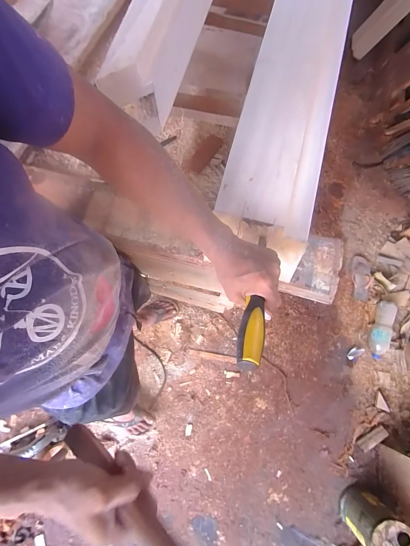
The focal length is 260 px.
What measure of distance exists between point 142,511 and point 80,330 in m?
0.215

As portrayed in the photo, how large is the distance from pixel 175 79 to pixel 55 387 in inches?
25.94

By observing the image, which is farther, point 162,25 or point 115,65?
point 162,25

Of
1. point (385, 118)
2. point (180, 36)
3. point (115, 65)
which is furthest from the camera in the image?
point (385, 118)

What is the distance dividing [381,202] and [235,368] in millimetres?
1350

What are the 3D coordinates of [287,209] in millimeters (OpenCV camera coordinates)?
(145, -112, 463)

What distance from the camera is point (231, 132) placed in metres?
0.611

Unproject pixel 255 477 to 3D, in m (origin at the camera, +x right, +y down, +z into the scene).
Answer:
(0.219, 0.904, 1.121)

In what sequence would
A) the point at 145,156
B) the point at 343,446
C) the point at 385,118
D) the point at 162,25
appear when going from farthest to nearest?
the point at 385,118 → the point at 343,446 → the point at 162,25 → the point at 145,156

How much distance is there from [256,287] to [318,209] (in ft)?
4.450

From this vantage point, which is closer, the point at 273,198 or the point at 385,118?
the point at 273,198

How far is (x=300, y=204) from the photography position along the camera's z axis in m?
0.468

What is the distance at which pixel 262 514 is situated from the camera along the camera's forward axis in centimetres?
109.5

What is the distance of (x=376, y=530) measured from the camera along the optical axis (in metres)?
0.924

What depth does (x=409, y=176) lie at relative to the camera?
4.782 ft

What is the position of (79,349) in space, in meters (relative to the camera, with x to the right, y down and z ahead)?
(-0.160, 0.097, 0.315)

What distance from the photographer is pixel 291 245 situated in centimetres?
44.9

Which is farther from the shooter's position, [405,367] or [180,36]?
[405,367]

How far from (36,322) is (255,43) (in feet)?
6.943

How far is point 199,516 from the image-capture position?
1058 millimetres

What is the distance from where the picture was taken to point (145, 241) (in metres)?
0.501

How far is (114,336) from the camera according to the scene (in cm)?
49.4

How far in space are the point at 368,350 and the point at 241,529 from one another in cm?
97.6
